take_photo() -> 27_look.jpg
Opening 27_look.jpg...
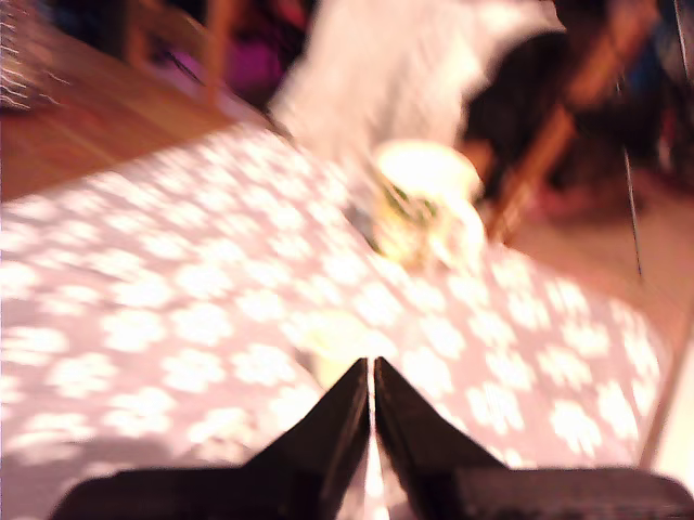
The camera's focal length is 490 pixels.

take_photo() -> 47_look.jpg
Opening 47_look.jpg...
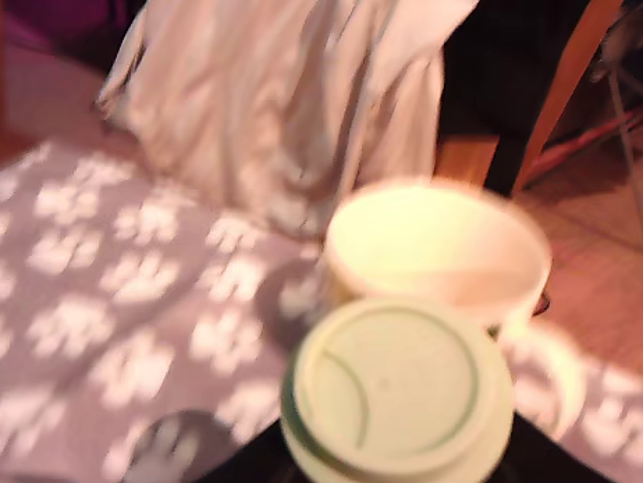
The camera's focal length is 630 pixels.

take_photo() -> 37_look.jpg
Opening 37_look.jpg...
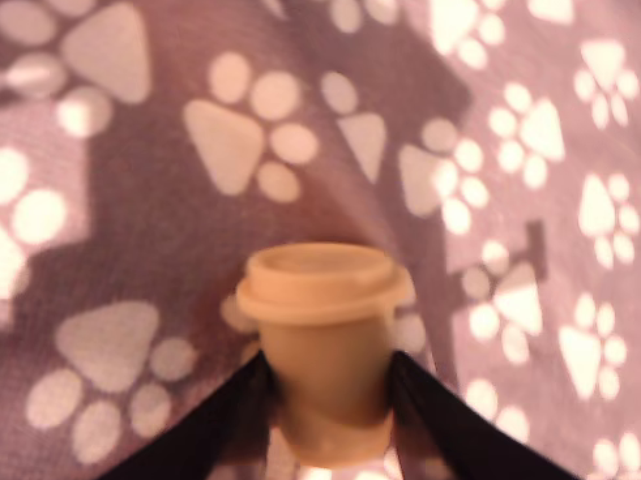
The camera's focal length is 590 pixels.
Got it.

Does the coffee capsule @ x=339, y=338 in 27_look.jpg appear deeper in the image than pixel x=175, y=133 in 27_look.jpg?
No
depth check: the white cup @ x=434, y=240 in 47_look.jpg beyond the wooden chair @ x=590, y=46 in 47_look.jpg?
No
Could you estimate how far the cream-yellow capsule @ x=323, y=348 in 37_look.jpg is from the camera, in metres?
Somewhere near 0.115 metres.
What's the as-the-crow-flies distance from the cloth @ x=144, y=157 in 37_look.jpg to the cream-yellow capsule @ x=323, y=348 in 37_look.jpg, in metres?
Close to 0.058 metres.
